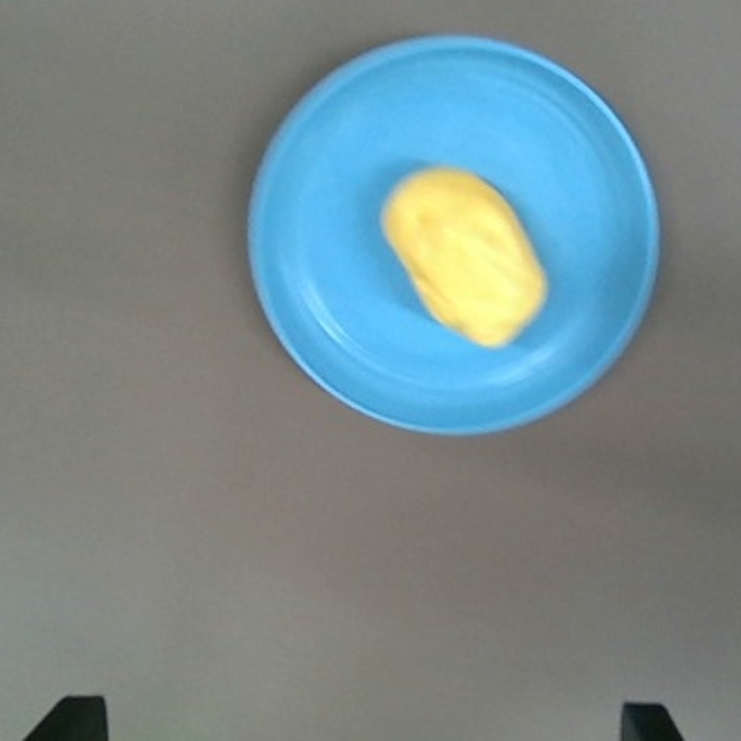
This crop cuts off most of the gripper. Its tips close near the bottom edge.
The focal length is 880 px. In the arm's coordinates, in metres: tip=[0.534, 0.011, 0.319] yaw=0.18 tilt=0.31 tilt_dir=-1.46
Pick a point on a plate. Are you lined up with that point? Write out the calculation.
Plate: pixel (480, 106)
Spot straight below the gripper: (411, 288)
Gap right in the image ≈ 0.033 m
Gap up in the image ≈ 0.079 m
Image right, in the arm's axes = (cos(yaw), sin(yaw)) = (cos(0.18), sin(0.18)) = (0.984, 0.179)
Image up, in the arm's axes = (-sin(yaw), cos(yaw)) = (-0.179, 0.984)
Move = gap right × image right + gap up × image up = 0.033 × (0.984, 0.179) + 0.079 × (-0.179, 0.984) = (0.018, 0.084) m
New position = tip + move = (0.534, 0.011) + (0.018, 0.084) = (0.552, 0.095) m
Length of the move = √(0.018² + 0.084²) = 0.086 m
Lined up (within 0.02 m)? 0.086 ≥ 0.02, so no
